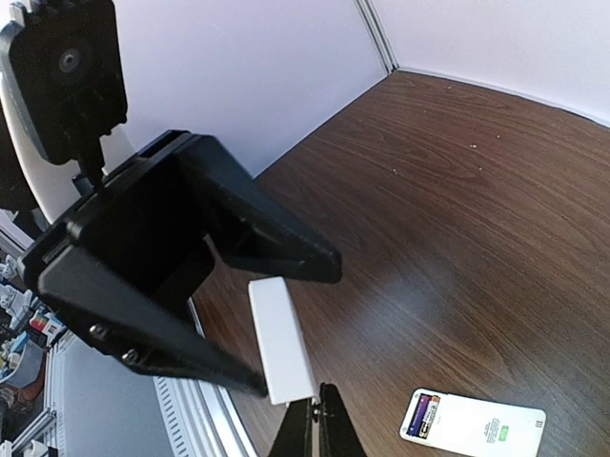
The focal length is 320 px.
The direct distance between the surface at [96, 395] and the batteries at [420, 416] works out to 60.9 cm.
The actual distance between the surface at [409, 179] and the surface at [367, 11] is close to 50.5 cm.
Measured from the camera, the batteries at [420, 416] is 26.4 cm away.
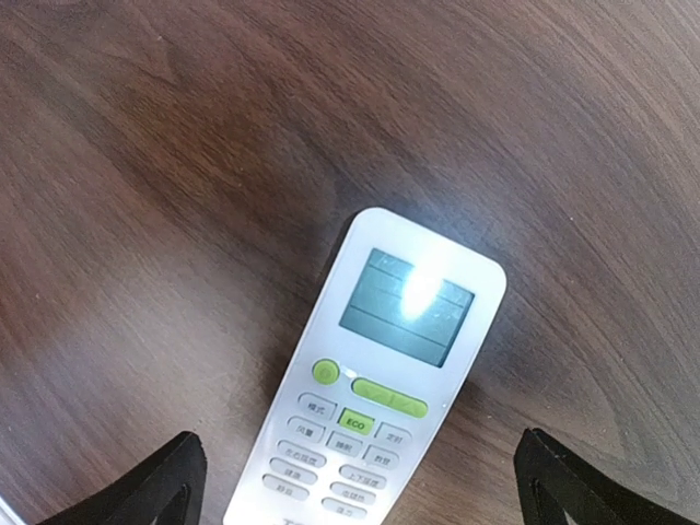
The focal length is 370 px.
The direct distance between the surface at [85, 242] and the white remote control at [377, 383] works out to 13.1 cm.
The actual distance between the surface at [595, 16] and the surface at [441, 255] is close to 15.5 cm.
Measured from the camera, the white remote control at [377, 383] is 11.4 cm away.
